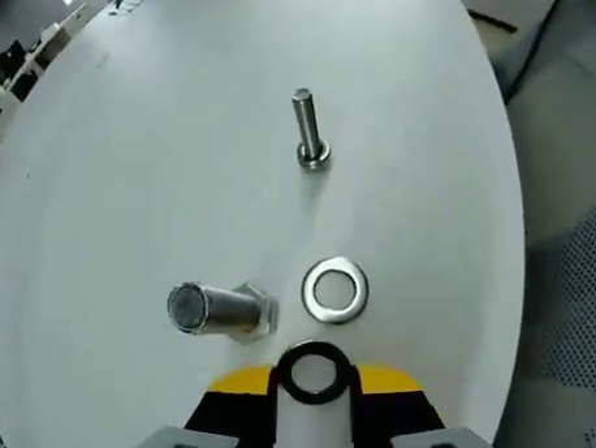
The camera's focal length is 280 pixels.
how far away is the thick bolt located at (216, 310) from the camera in this shot
No need to be exact. Answer: 95 mm
Compared to the silver washer located at (336, 291), how much farther from the lens is the white table located at (109, 186)? No need to be exact. Answer: 63 mm
Would you say the dark washer located at (312, 373) sits under 76 mm away from the camera? Answer: no
For pixel (398, 190) and the thin threaded stud located at (309, 129), how much farther from the camera is the first? No need to be exact. Answer: 24 mm
What's the depth of pixel (257, 44) in this frame? No need to be exact. Answer: 248 mm
What distance separates pixel (389, 289) from the camera? No need to be exact. Answer: 145 mm
